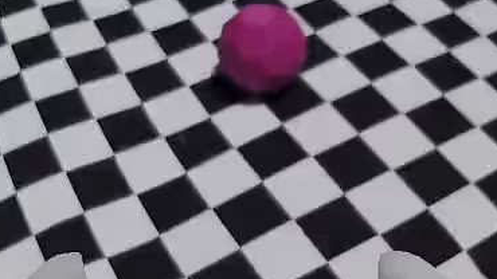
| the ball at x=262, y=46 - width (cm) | 3.4 |
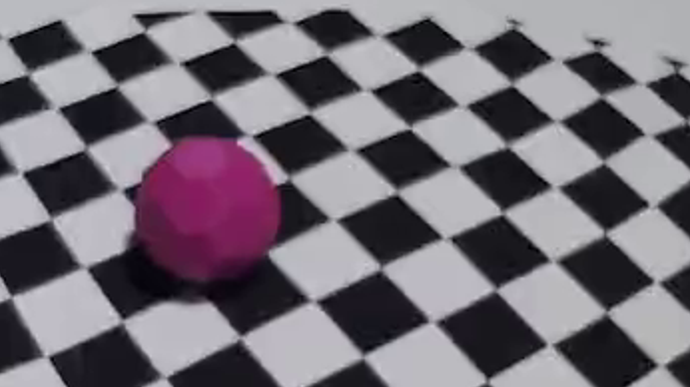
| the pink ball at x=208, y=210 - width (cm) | 3.4 |
